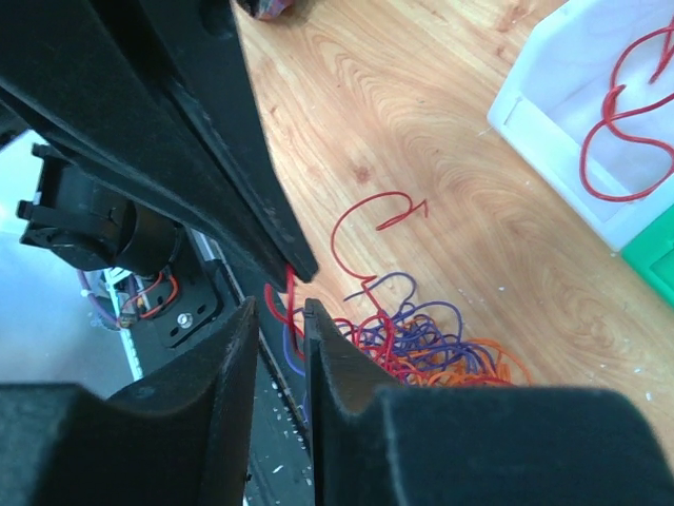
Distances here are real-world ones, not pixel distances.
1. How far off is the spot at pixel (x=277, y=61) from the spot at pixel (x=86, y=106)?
Approximately 42.3 cm.
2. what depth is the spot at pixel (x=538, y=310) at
Around 29.5 cm.
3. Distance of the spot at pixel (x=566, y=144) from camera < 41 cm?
Yes
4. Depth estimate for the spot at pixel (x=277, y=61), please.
About 46.2 cm from the camera.
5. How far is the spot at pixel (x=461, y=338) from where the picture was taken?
About 30.9 cm.
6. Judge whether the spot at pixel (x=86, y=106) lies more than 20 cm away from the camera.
No
